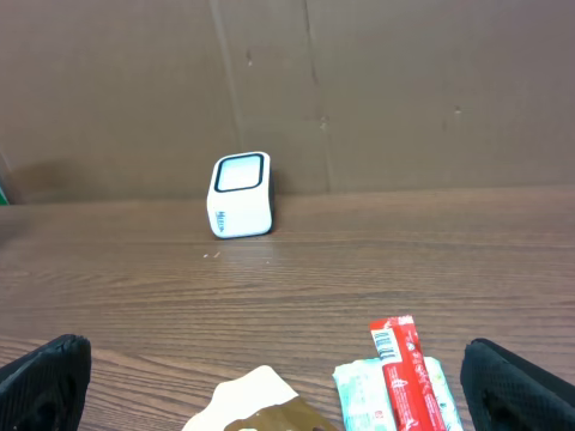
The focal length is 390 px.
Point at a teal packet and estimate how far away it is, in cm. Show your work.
Position in the image: (362, 384)
Edges: (342, 403), (387, 392)
Apparent span = √((387 - 342)² + (403 - 392)²) = 46 px
Real span ≈ 3.1 cm
Distance = focal length × real span / apparent span = 390 × 3.1 / 46 = 26.3 cm
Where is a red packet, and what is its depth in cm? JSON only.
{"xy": [394, 331], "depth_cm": 28.5}
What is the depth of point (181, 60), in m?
0.630
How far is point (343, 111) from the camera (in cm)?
57.7
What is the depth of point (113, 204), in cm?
78.8
